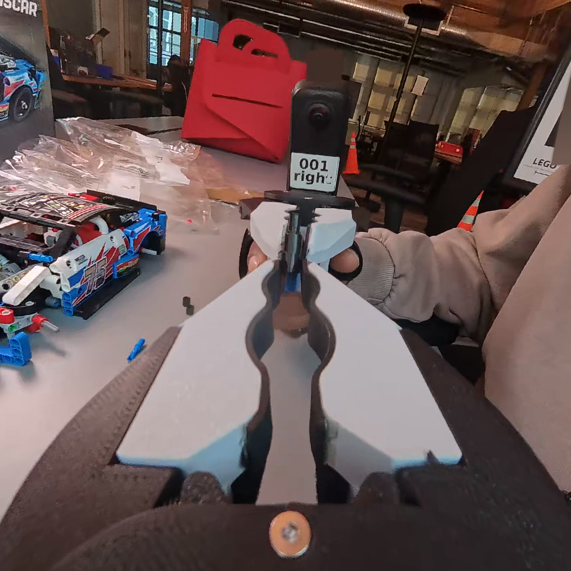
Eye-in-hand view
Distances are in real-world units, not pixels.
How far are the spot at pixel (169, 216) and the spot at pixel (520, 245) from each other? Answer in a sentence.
The distance from the spot at pixel (169, 216) to the spot at pixel (520, 245) is 44 centimetres.

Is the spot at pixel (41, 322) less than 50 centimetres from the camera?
yes

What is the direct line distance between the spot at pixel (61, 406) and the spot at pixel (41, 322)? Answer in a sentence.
A straight line from the spot at pixel (61, 406) to the spot at pixel (41, 322) would be 8 centimetres long.

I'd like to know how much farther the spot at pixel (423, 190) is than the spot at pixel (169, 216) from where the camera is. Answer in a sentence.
The spot at pixel (423, 190) is farther from the camera than the spot at pixel (169, 216) by 378 centimetres.

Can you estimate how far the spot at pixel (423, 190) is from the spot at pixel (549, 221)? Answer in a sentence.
The straight-line distance between the spot at pixel (549, 221) and the spot at pixel (423, 190) is 437 centimetres.

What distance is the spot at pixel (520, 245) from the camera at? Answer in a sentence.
Seen from the camera, the spot at pixel (520, 245) lies at a depth of 35 centimetres.

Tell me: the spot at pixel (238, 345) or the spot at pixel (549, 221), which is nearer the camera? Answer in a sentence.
In the comparison between the spot at pixel (238, 345) and the spot at pixel (549, 221), the closer to the camera is the spot at pixel (238, 345).

